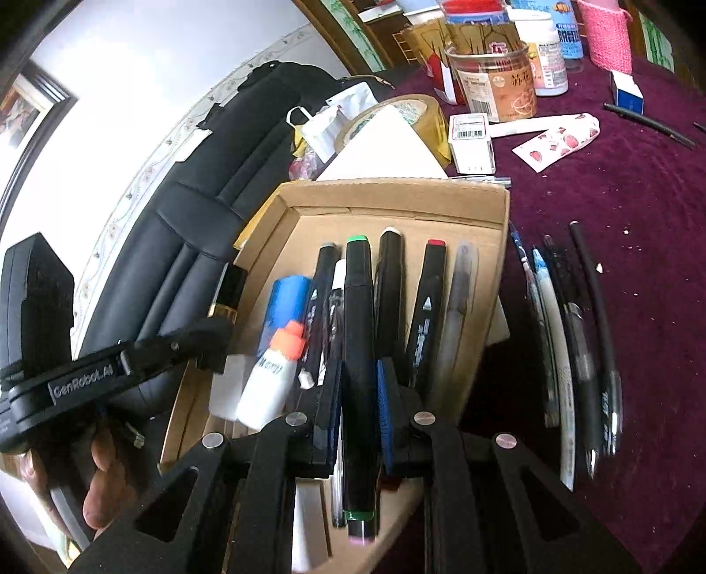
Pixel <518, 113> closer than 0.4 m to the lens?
Yes
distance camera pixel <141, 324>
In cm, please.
78.9
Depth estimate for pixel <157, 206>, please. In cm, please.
77.2
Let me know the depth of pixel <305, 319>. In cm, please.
17.9
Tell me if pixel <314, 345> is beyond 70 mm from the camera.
Yes
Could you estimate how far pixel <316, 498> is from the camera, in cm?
12.5
